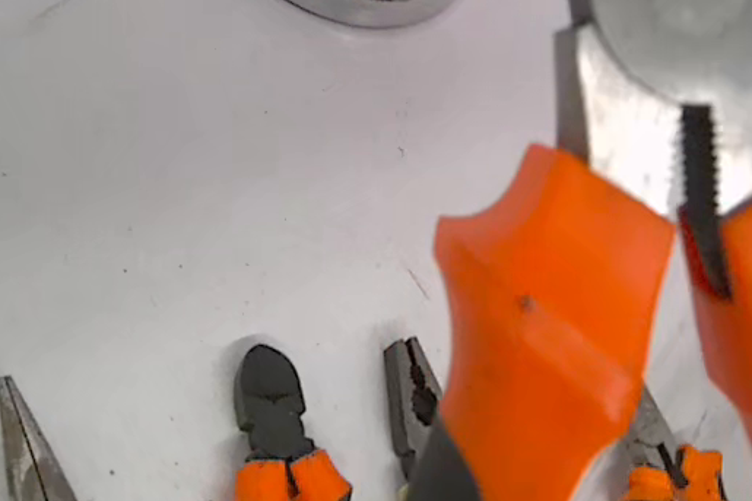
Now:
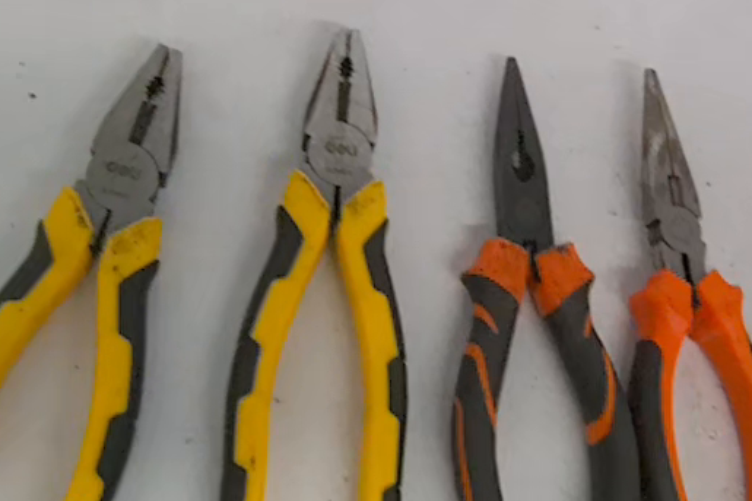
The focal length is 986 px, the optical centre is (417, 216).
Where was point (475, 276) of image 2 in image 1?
out of view
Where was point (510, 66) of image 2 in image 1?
out of view
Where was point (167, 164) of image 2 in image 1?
out of view
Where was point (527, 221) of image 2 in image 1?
out of view
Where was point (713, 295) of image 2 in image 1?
out of view
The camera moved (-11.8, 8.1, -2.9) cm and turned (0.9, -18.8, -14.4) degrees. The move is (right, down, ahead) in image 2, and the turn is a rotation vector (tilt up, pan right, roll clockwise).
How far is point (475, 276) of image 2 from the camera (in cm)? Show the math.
Match in image 1: out of view, so can't triangulate
Depth ≈ 31.8 cm
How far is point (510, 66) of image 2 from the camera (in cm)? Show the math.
Match in image 1: out of view, so can't triangulate
Depth ≈ 34.8 cm
